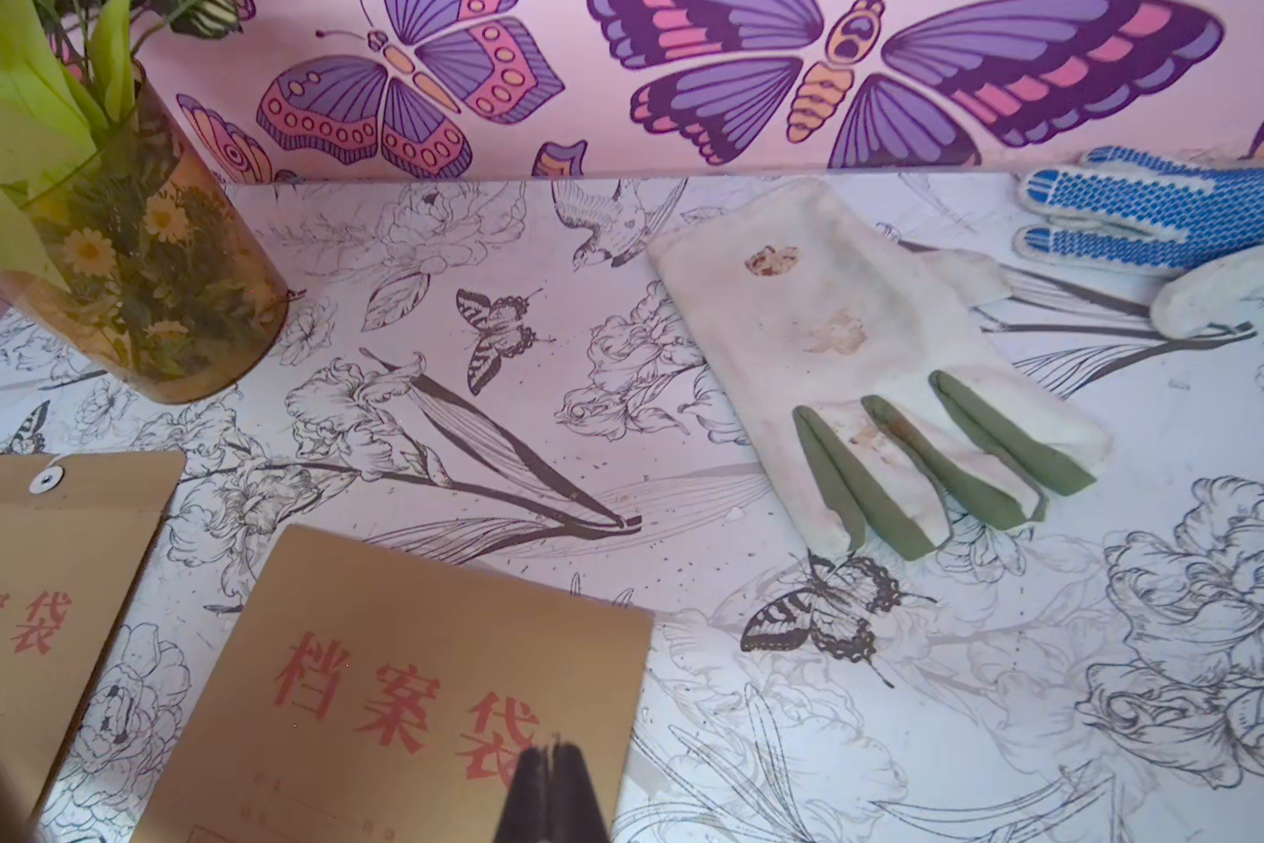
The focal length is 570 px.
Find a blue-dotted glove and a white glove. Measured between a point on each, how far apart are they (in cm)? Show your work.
Blue-dotted glove: at (1145, 214), depth: about 32.8 cm
White glove: at (852, 358), depth: about 33.4 cm
Gap across the image: about 18.4 cm
Depth gap = 33.4 - 32.8 = 0.6 cm
Straight-line distance = sqrt(gap across the image^2 + depth gap^2) = sqrt(18.4^2 + 0.6^2) = 18.4 cm
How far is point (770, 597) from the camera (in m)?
0.29
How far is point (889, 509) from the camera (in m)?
0.29
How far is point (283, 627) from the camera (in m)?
0.34
